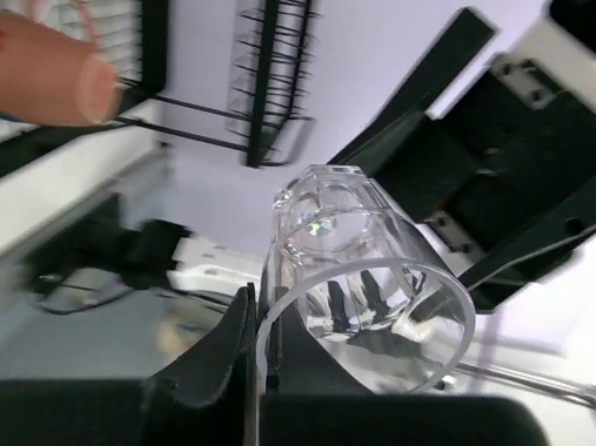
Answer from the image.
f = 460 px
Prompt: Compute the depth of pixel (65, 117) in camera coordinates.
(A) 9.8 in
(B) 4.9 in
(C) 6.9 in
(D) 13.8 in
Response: D

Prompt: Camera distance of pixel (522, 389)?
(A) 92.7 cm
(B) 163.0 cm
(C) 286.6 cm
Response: A

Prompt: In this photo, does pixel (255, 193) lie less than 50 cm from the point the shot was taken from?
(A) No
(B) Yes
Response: A

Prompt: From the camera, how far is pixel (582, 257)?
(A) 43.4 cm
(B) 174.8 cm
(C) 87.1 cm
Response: C

